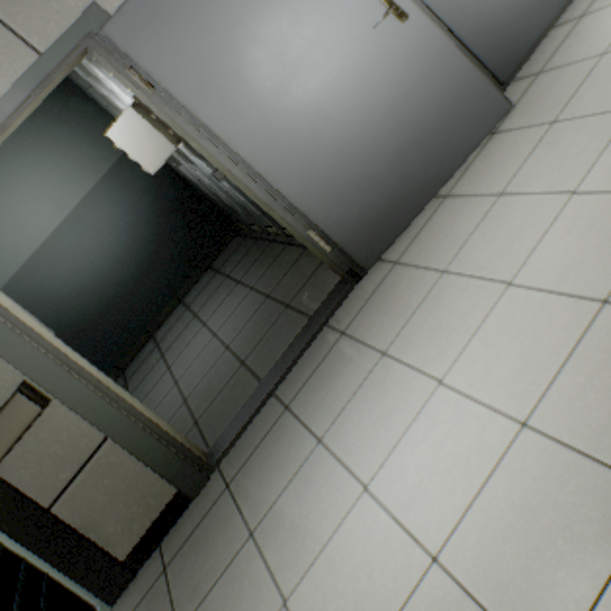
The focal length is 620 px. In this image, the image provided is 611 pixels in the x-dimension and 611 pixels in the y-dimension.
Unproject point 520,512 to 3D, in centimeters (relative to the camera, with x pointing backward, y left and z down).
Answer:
(-198, -61, 57)

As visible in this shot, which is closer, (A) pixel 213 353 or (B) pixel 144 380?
(A) pixel 213 353

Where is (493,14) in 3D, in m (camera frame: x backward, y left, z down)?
(-3.85, -1.21, -1.89)

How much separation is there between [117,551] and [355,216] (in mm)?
2244

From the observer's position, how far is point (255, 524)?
9.90ft

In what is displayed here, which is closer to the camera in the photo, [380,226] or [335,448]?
[335,448]

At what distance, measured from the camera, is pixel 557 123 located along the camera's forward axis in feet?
10.5

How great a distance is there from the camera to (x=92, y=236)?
6.78 metres

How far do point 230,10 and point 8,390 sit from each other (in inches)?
91.4

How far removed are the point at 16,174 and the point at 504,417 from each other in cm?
591

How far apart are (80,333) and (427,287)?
4878 mm

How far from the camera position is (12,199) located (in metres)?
6.44

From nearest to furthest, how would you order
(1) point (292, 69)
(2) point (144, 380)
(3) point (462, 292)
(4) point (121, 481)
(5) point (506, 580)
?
(5) point (506, 580) → (3) point (462, 292) → (1) point (292, 69) → (4) point (121, 481) → (2) point (144, 380)

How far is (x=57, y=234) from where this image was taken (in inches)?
262

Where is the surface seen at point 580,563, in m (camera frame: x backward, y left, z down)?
(-1.75, -0.68, 0.62)

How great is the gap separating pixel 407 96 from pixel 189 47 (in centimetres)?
127

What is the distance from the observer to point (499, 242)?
115 inches

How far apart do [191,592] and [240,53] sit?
8.71ft

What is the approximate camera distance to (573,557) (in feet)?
5.82

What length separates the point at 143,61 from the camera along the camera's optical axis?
3.10 m

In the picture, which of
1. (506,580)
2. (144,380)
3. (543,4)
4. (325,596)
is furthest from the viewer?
(144,380)

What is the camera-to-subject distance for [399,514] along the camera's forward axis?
2.35 metres

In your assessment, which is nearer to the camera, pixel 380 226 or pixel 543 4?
pixel 380 226
